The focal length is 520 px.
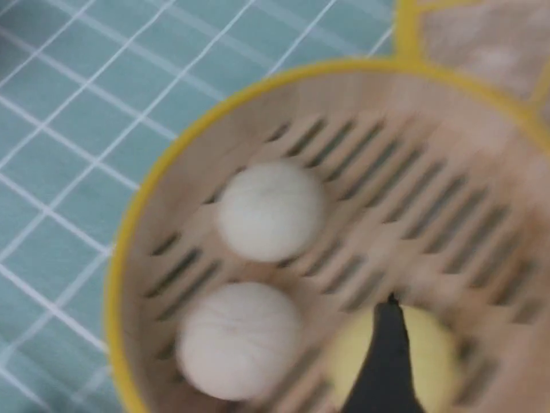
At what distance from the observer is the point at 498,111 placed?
292 mm

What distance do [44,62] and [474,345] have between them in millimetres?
399

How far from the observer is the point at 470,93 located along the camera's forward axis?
0.977ft

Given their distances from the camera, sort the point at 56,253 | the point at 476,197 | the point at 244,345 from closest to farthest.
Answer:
the point at 244,345, the point at 476,197, the point at 56,253

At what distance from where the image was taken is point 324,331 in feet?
0.892

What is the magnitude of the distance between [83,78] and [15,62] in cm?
7.1

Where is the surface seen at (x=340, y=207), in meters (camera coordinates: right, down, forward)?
(0.038, 0.001, 0.304)

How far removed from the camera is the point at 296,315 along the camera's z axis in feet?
0.887

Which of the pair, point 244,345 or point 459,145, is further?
point 459,145

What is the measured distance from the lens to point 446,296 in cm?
26.8

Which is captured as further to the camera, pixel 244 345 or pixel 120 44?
pixel 120 44

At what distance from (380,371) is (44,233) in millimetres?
332

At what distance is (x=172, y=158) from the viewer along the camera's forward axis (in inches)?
11.68

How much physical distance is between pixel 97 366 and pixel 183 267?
7.9 centimetres

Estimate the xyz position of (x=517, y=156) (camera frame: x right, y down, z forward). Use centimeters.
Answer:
(14.0, -2.9, 29.2)

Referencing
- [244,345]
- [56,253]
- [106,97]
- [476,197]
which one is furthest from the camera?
[106,97]

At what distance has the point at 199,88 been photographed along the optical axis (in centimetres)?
40.6

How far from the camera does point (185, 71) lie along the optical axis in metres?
0.418

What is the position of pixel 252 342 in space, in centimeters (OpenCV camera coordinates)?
(-1.0, 6.5, 24.8)

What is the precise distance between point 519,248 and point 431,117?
3.73 inches

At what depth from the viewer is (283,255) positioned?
289mm

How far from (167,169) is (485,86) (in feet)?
0.656

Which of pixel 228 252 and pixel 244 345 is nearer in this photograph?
pixel 244 345
